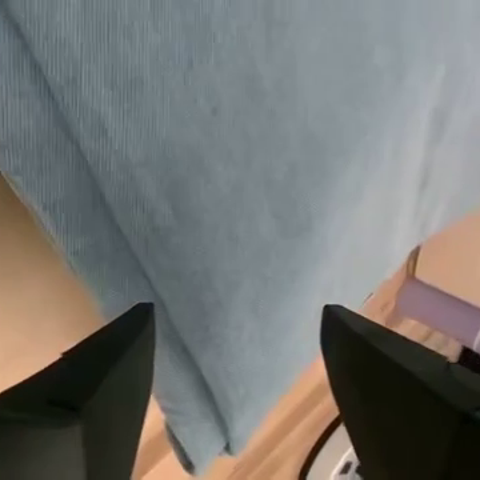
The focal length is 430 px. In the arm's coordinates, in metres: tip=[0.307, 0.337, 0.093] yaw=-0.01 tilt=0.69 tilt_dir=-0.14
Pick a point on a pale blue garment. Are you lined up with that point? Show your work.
Pale blue garment: pixel (239, 144)
Spot straight below the gripper: (190, 289)
Offset right in the picture ≈ 0.019 m
Offset up in the picture ≈ 0.038 m
Picture right, in the arm's axes = (cos(yaw), sin(yaw)) = (cos(-0.01), sin(-0.01)) = (1.000, -0.010)
Picture up, in the arm's axes = (-sin(yaw), cos(yaw)) = (0.010, 1.000)
Move = offset right · picture right + offset up · picture up = 0.019 · (1.000, -0.010) + 0.038 · (0.010, 1.000) = (0.019, 0.038) m
Target = tip + move = (0.307, 0.337) + (0.019, 0.038) = (0.326, 0.375) m
Distance to move = √(0.019² + 0.038²) = 0.042 m
Lined up (within 0.02 m)? 0.042 ≥ 0.02, so no
